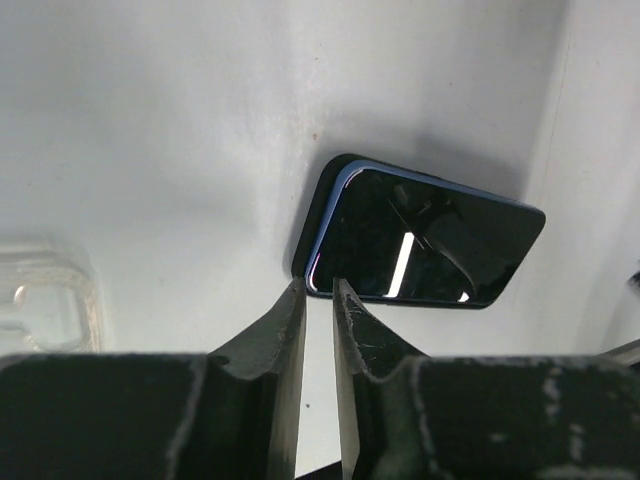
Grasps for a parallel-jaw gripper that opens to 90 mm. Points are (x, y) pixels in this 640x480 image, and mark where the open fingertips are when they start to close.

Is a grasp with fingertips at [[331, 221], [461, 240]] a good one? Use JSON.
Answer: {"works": false, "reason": "too_narrow"}

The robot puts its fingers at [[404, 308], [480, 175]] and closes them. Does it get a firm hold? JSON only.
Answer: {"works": true}

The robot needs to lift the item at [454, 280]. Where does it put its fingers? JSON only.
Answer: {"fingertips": [[393, 308], [452, 165]]}

